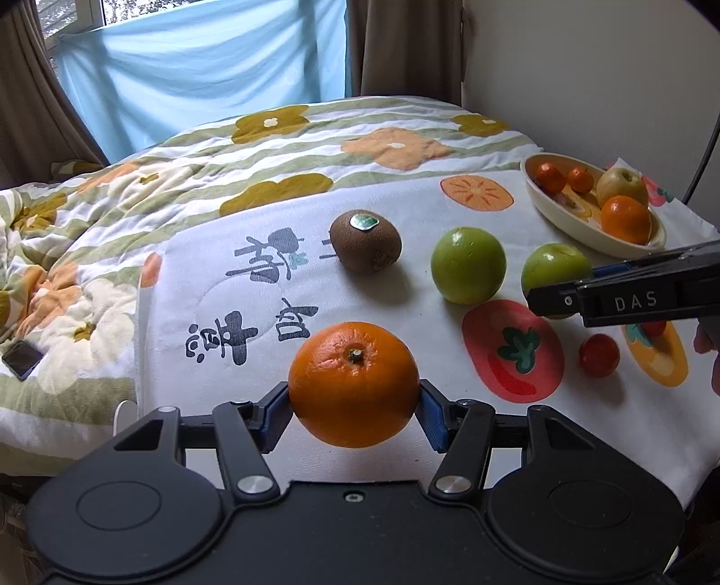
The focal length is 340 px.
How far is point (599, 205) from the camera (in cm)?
32.4
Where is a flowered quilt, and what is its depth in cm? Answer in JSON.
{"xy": [81, 244], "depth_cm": 64.1}
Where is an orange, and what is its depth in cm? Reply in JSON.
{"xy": [353, 380], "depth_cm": 11.9}
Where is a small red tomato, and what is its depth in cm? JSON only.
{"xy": [598, 352], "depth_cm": 17.9}
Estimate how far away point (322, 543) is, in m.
0.05
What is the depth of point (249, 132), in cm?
95.1
